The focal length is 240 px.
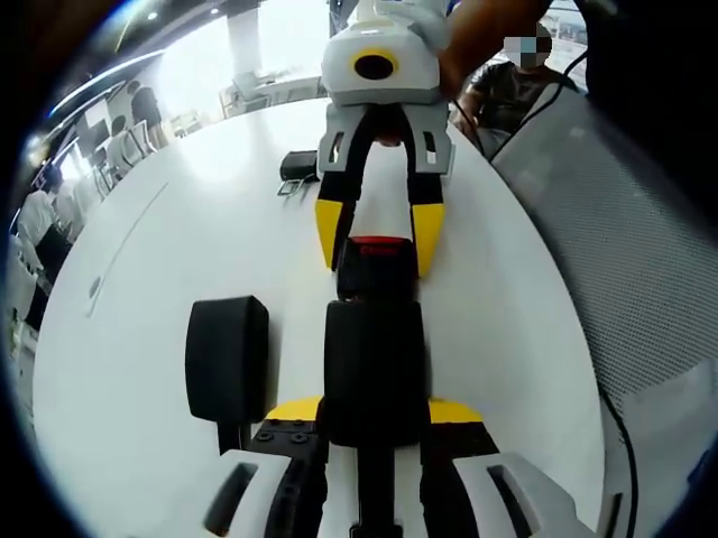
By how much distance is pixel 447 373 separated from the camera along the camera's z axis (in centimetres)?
13.4

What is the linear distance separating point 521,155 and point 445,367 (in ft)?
0.974

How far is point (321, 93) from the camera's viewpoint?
1979 mm

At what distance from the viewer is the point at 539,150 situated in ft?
0.676

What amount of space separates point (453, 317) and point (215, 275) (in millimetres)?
196

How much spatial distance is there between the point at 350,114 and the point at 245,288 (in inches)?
6.21

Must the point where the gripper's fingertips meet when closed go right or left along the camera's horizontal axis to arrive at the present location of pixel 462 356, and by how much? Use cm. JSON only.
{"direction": "right", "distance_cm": 5.5}

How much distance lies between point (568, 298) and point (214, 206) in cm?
39.3

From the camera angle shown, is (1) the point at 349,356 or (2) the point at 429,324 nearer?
(1) the point at 349,356

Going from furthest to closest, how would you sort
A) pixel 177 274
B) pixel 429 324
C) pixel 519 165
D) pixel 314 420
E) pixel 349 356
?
pixel 519 165 > pixel 177 274 > pixel 429 324 > pixel 349 356 > pixel 314 420

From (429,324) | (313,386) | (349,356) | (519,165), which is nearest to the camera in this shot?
(349,356)

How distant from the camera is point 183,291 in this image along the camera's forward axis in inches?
6.55

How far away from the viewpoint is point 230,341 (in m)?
0.114

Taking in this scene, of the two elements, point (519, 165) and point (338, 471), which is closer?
point (338, 471)

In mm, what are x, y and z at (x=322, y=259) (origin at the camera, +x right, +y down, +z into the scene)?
(-38, -22, 183)

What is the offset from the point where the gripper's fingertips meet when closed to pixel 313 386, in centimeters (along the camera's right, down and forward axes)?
(-3.8, 0.0, 1.5)

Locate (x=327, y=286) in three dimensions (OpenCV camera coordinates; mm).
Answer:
(-31, -1, 169)

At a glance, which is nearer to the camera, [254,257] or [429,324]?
[429,324]

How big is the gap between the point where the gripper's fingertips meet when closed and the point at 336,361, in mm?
32

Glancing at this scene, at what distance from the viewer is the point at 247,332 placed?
120 mm

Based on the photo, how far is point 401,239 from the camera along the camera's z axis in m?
0.153

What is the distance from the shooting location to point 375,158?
27.7 centimetres

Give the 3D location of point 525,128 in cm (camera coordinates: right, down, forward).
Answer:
(21.2, -21.8, 21.7)

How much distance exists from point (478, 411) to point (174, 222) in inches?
14.84

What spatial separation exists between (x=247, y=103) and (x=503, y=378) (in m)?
2.576

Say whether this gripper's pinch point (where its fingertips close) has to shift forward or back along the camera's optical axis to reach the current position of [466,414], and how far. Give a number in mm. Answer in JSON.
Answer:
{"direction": "back", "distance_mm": 33}

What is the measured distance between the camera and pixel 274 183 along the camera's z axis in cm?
25.1
